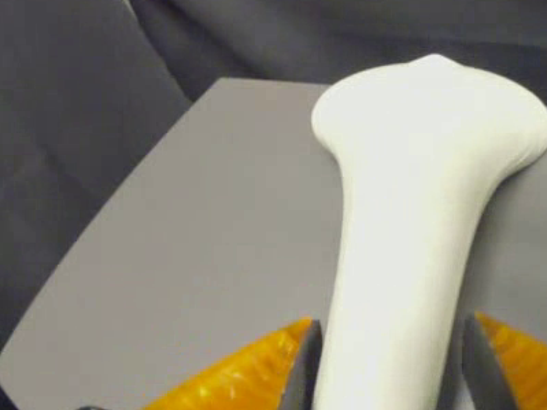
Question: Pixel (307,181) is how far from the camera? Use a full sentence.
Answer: Relative to the camera, pixel (307,181) sits at a depth of 237 millimeters.

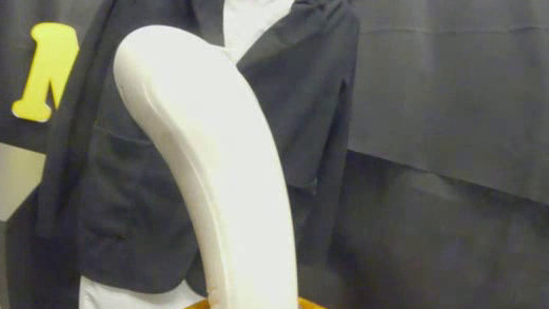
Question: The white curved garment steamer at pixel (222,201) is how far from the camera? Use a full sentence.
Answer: Relative to the camera, the white curved garment steamer at pixel (222,201) sits at a depth of 113 millimeters.

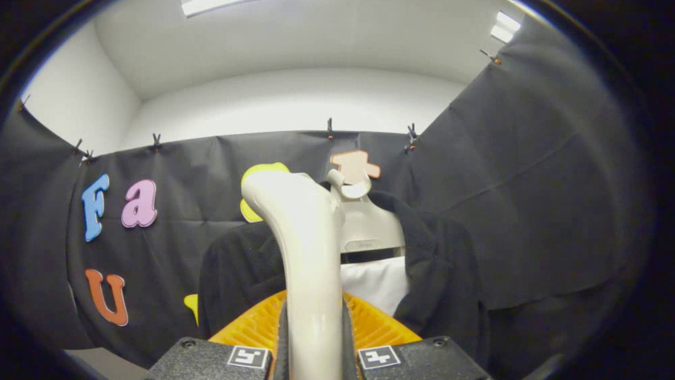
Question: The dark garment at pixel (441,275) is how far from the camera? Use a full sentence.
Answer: Relative to the camera, the dark garment at pixel (441,275) sits at a depth of 225 millimeters.

